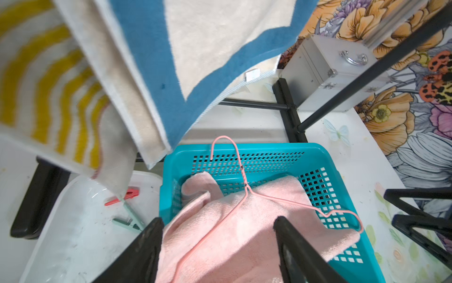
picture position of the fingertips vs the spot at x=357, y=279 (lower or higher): higher
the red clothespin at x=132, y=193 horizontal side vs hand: left
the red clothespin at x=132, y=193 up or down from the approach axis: down
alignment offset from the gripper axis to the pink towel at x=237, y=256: 2.6 cm right and 18.3 cm down
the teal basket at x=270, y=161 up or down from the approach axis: down
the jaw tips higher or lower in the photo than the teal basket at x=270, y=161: lower
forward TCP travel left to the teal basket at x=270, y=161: 23.3 cm
